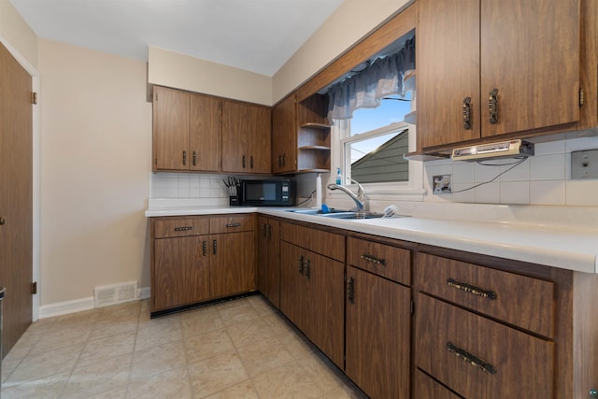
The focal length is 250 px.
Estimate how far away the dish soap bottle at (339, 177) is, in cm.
227.5
